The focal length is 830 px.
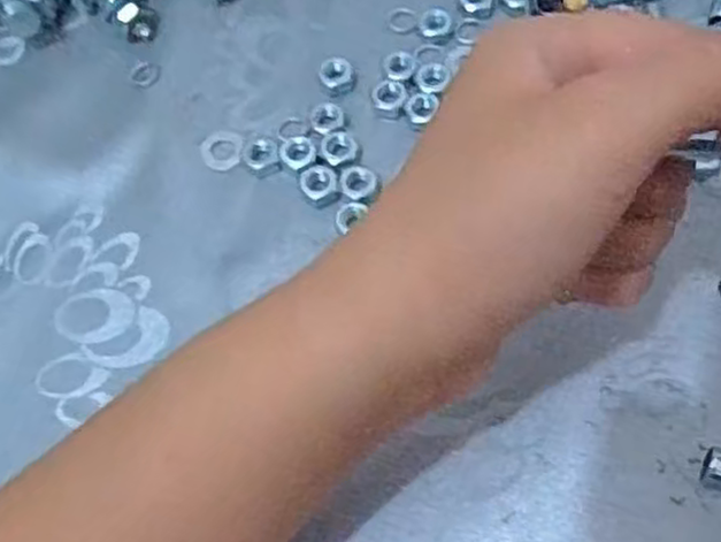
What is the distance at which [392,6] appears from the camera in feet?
1.081

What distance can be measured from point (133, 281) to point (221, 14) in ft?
0.376

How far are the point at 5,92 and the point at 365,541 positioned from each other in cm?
21.5

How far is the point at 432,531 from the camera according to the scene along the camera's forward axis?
0.773ft

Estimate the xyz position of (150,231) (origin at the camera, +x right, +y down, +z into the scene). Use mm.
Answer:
(-70, -12, 293)

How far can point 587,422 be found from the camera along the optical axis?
0.246 meters

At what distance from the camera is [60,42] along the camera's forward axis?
33.8cm

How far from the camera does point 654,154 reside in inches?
6.18

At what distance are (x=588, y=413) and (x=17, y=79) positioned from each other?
0.244 m

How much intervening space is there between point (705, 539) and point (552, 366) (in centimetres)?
6.9

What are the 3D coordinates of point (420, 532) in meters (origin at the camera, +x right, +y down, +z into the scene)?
(0.018, 0.077, 0.236)

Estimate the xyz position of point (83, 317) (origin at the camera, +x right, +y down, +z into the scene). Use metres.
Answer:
(-0.089, 0.016, 0.283)

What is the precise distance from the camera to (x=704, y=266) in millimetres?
262

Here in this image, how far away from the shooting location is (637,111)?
152mm

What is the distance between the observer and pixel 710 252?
0.868 ft

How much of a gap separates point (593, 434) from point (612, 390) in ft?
0.051

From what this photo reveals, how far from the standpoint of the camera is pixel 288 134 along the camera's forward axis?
1.005 feet

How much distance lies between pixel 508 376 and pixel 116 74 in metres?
0.184
